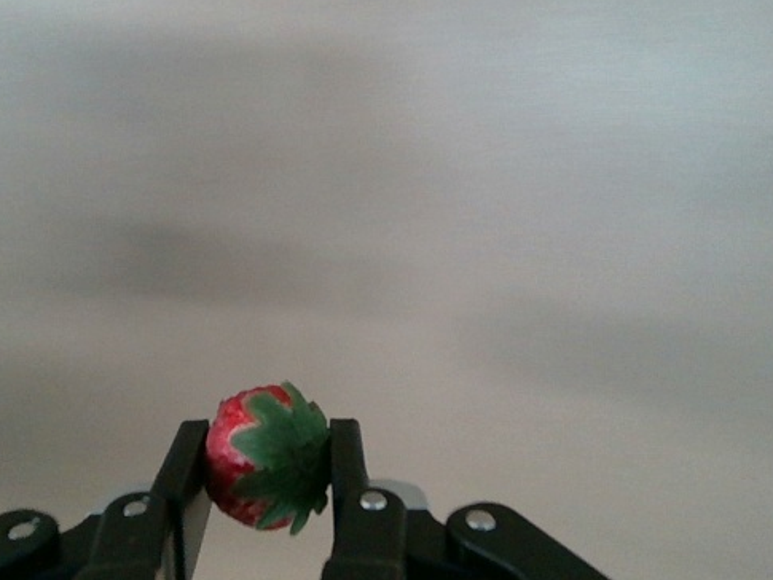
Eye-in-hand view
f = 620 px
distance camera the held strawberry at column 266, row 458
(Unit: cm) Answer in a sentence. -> The distance between the lens and the held strawberry at column 266, row 458 is 13.6cm.
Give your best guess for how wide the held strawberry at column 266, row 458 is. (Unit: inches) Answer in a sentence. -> The held strawberry at column 266, row 458 measures 1.1in across.
